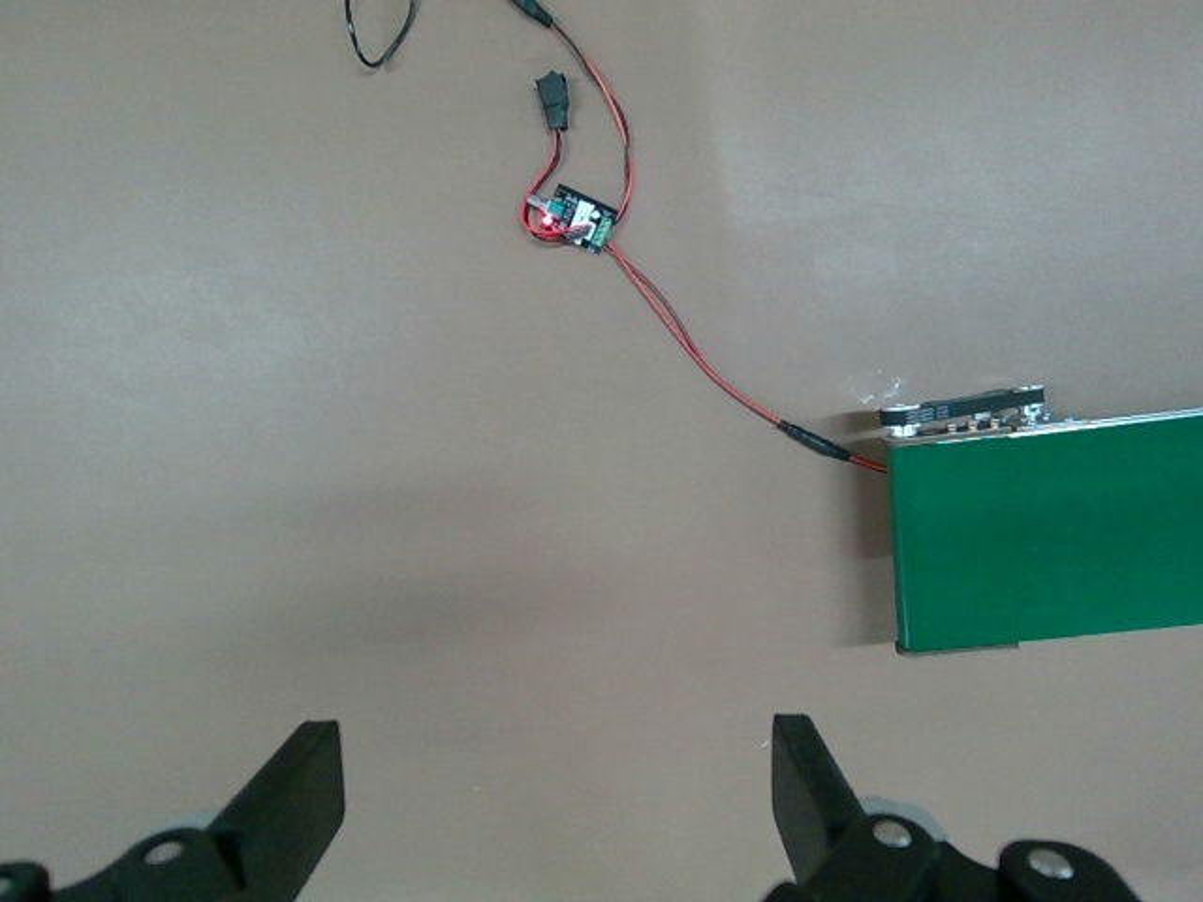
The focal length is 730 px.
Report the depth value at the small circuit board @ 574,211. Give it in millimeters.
The small circuit board @ 574,211 sits about 536 millimeters away.

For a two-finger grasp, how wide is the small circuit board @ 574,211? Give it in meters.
roughly 0.036 meters

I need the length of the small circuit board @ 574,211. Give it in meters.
Roughly 0.050 meters at its longest.

